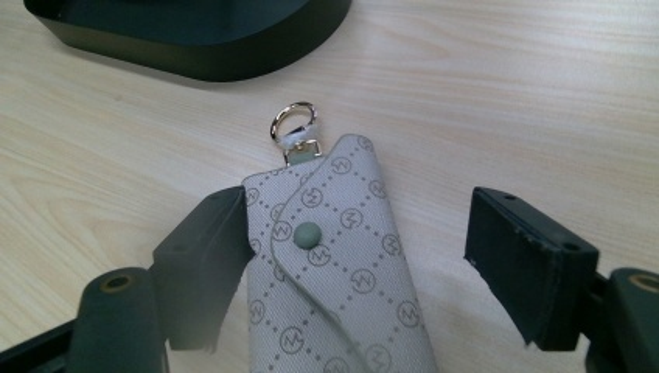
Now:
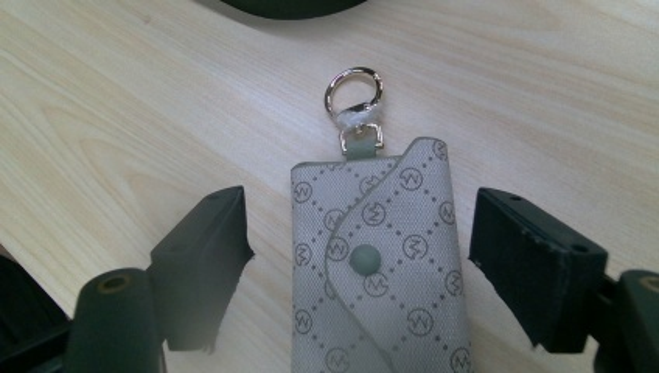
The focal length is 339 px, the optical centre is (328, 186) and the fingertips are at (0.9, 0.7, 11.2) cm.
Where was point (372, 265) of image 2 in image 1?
[314, 239]
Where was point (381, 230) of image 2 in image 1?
[320, 210]
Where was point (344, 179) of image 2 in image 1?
[286, 179]
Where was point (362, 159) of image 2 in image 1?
[302, 162]
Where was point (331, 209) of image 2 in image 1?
[276, 204]
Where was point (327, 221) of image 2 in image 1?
[273, 214]
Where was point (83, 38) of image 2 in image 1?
[59, 119]
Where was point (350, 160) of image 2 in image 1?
[291, 165]
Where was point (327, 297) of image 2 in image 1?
[277, 281]
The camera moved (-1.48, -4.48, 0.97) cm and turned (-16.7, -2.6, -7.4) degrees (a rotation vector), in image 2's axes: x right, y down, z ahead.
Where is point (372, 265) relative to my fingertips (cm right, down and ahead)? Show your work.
In image 1: (314, 239)
Lens distortion: small
Without the rotation = (314, 239) rotated by (16.7, 2.6, 7.4) degrees = (329, 138)
Disparity in y = 138 - 265 = -127 px
Pixels from centre = 138 - 186 = -48 px
Depth = (focal length * move down - pixels from centre * move ahead) / disparity = (339 * (-4.48) - (-48) * 0.97) / (-127) = (-1518.72 - (-46.56)) / (-127) = -1472.16 / (-127) = 11.6 cm
Right of the camera = (x - centre x) * depth / focal length = (372 - 328) * 11.6 / 339 = 1.5 cm
Down from the camera = (y - centre y) * depth / focal length = (265 - 186) * 11.6 / 339 = 2.7 cm
Offset = (right, down, depth) - fingertips = (1.5, 2.7, 11.6) - (0.9, 0.7, 11.2) = (0.6, 2.0, 0.4) cm
If I closed now, would that point be between the fingertips? no
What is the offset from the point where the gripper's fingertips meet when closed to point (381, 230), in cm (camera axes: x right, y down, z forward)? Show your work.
In image 1: (320, 210)
Lens distortion: small
Without the rotation = (320, 210) rotated by (16.7, 2.6, 7.4) degrees = (339, 110)
Disparity in y = 110 - 230 = -120 px
Pixels from centre = 110 - 186 = -76 px
Depth = (focal length * move down - pixels from centre * move ahead) / disparity = (339 * (-4.48) - (-76) * 0.97) / (-120) = (-1518.72 - (-73.72)) / (-120) = -1445 / (-120) = 12.0 cm
Right of the camera = (x - centre x) * depth / focal length = (381 - 328) * 12.0 / 339 = 1.9 cm
Down from the camera = (y - centre y) * depth / focal length = (230 - 186) * 12.0 / 339 = 1.6 cm
Offset = (right, down, depth) - fingertips = (1.9, 1.6, 12.0) - (0.9, 0.7, 11.2) = (1.0, 0.9, 0.8) cm
If I closed now, would that point be between the fingertips? maybe
